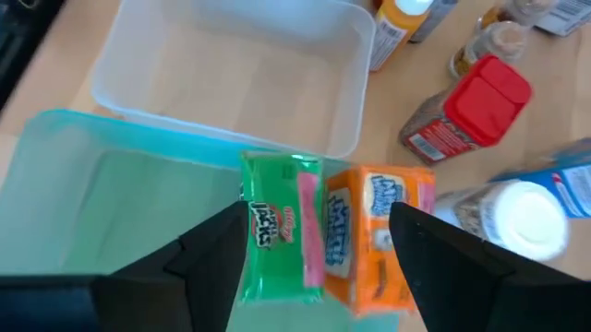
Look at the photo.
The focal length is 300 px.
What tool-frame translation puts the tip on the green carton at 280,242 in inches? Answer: left: 0.7, down: 0.9, forward: 0.6
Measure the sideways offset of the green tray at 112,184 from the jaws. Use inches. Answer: left: 6.4
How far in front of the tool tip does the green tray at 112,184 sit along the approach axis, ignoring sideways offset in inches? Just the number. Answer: 5.1
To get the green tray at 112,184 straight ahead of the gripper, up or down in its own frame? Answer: down
